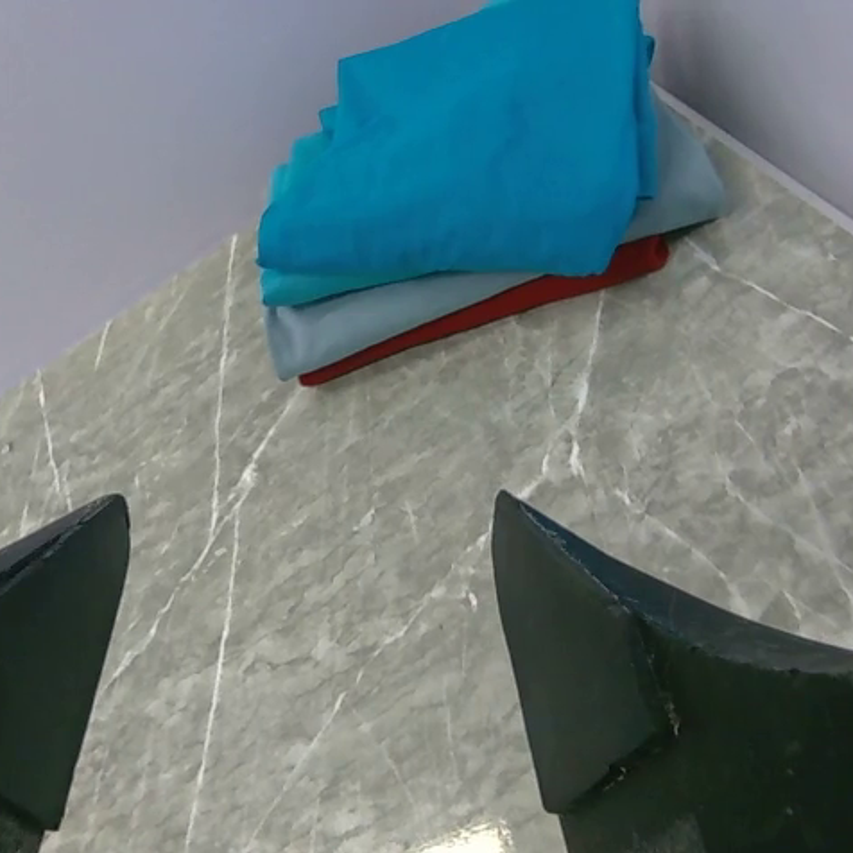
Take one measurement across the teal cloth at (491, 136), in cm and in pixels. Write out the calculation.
Actual size ~ 19.2 cm
Endpoints: (333, 138), (650, 136)
Apparent size = sqrt((650 - 333)**2 + (138 - 136)**2) = 317 px
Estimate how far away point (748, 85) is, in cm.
42.6
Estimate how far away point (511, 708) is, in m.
0.323
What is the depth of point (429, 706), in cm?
34.1
